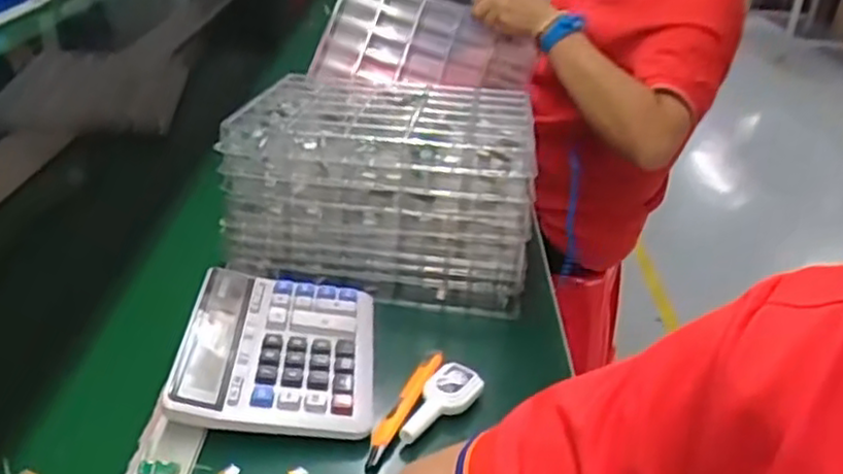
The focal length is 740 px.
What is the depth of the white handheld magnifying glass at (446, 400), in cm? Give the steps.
Edges: (401, 442), (473, 370)
Real size ≈ 8.2 cm
Size in pixels = √((473 - 401)² + (442 - 370)²) = 102 px
Depth = focal length · real size / size in pixels = 740 · 8.2 / 102 = 59.5 cm
